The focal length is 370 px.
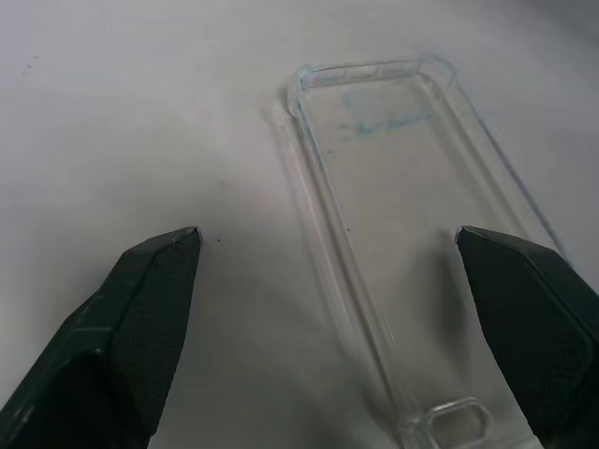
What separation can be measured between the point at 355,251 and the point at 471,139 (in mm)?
62

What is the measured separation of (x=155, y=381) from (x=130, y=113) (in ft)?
0.280

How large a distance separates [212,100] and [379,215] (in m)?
0.067

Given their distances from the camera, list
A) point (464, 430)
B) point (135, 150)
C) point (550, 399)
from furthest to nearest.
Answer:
point (135, 150) → point (464, 430) → point (550, 399)

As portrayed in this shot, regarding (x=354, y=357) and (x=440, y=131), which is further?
(x=440, y=131)

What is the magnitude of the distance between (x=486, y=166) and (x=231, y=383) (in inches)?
4.03

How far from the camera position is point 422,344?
92 millimetres

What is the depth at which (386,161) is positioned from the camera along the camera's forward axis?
0.388 feet

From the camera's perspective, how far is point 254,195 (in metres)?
0.108

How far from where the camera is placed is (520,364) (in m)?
0.071

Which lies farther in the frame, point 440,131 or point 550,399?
point 440,131

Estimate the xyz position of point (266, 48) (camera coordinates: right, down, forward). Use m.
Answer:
(-0.012, -0.066, 0.137)

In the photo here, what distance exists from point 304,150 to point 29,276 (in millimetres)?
82

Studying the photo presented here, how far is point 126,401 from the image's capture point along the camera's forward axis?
0.199ft

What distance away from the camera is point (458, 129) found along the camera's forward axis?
128mm

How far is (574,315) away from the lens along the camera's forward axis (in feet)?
0.194

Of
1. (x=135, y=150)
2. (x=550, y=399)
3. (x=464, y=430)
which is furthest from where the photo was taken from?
(x=135, y=150)

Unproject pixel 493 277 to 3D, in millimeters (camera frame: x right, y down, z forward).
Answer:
(43, 12, 82)

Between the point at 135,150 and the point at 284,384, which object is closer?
the point at 284,384

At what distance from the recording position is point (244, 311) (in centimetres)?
9.3

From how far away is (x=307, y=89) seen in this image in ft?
0.420

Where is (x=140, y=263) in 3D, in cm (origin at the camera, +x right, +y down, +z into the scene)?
(-3.0, 0.7, 7.0)

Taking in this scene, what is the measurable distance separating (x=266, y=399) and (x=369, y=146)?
8.1 cm
